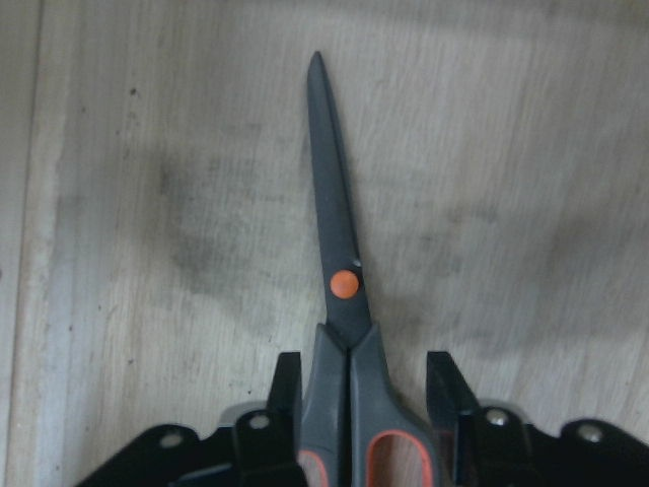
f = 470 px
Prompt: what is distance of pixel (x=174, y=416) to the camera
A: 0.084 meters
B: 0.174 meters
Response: B

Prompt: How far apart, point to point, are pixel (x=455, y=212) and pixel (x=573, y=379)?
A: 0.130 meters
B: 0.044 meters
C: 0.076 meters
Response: C

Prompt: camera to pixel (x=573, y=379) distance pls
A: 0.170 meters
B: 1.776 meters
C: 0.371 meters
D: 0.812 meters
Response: A

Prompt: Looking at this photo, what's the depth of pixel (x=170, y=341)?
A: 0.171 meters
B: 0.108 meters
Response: A

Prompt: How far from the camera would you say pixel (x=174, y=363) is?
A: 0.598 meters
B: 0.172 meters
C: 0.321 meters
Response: B

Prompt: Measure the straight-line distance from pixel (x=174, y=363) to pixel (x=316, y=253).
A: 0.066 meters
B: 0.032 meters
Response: A

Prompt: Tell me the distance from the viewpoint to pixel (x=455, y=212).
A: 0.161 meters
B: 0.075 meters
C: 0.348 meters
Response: A

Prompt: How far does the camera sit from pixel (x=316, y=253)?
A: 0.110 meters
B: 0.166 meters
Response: B

